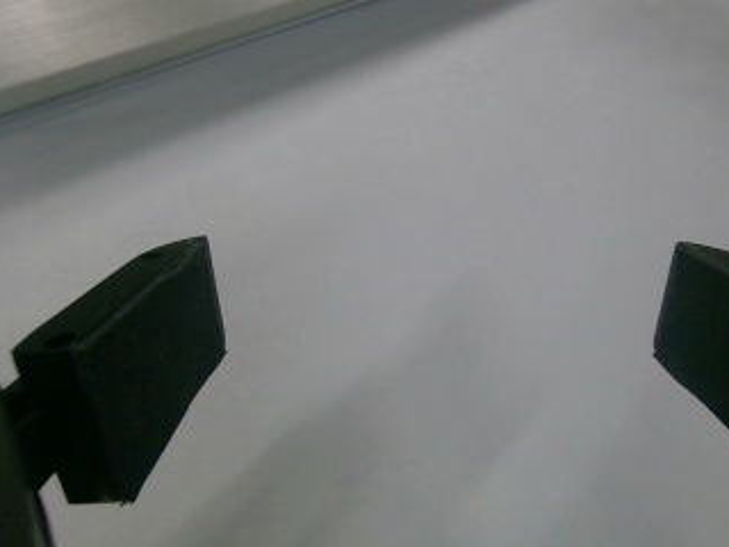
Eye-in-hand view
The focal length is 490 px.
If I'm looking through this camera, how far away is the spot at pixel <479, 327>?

6.5 inches

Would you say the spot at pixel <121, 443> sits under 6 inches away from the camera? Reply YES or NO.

YES

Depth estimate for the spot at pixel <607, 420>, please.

5.9 inches

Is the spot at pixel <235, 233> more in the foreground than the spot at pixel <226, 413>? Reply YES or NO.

NO

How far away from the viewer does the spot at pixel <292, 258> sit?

6.9 inches

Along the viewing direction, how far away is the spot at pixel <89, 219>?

6.9 inches

